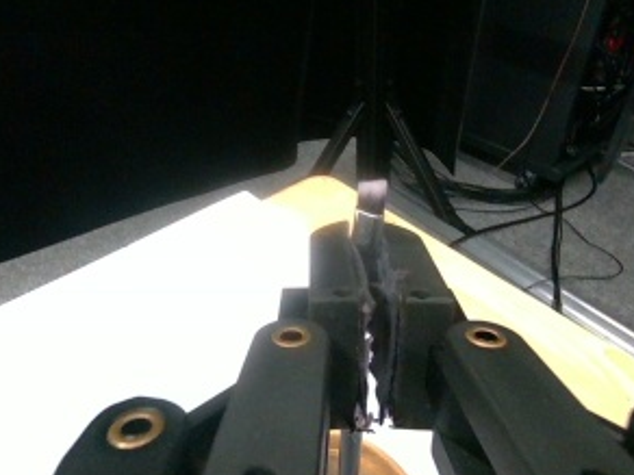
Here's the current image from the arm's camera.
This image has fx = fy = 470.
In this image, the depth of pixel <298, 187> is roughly 495 millimetres.
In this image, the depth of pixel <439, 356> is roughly 74 millimetres.
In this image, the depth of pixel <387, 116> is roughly 1364 millimetres.
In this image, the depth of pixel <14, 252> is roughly 1105 millimetres.
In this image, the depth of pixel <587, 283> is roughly 1183 millimetres.
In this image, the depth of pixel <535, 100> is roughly 1309 millimetres.
